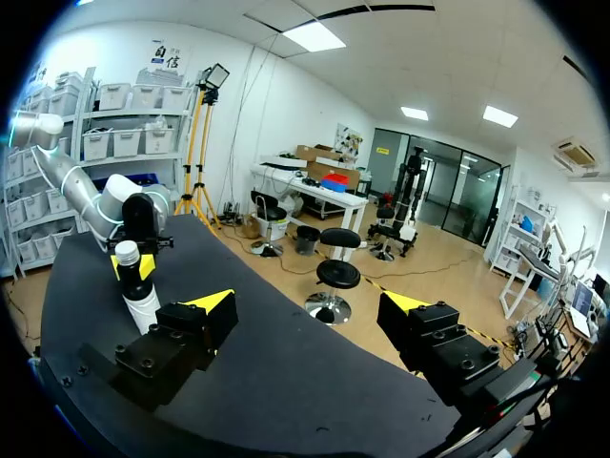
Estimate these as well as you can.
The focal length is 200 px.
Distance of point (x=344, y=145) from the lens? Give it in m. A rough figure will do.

4.3 m.

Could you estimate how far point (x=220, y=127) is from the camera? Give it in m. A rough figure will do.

2.1 m.

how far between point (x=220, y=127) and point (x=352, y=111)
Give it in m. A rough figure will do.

3.2 m.

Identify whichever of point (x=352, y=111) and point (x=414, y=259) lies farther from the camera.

Point (x=352, y=111).

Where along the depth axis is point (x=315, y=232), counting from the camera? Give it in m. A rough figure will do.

2.2 m.

